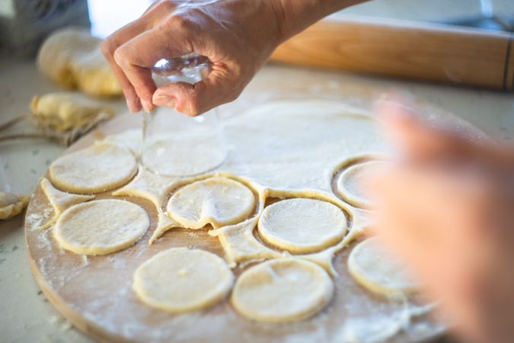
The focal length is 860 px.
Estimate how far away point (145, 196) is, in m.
0.686
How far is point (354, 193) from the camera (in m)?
0.671
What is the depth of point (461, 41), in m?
0.835
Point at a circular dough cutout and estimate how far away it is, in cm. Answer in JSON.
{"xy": [282, 290], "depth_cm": 57.2}
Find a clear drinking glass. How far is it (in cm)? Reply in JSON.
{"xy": [181, 129], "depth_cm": 76.5}
